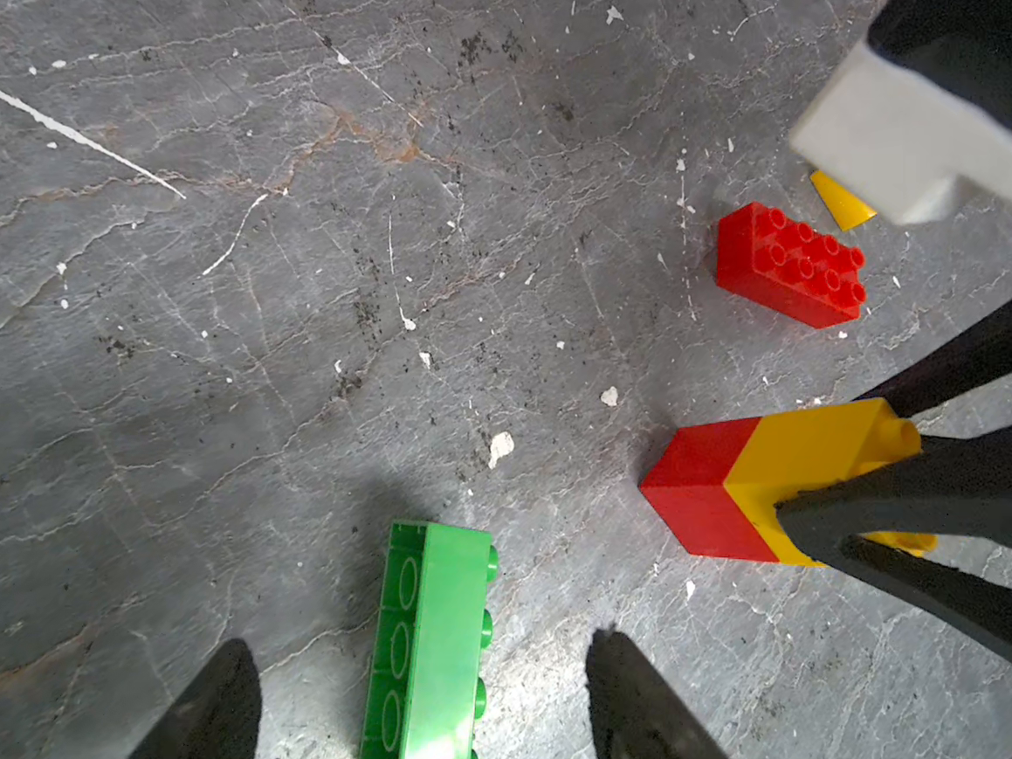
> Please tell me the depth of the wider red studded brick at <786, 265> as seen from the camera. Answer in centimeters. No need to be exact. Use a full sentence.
The z-distance from the camera to the wider red studded brick at <786, 265> is 25 centimeters.
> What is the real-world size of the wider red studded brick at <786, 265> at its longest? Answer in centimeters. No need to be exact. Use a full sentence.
Lengthwise, the wider red studded brick at <786, 265> comes in at around 7 centimeters.
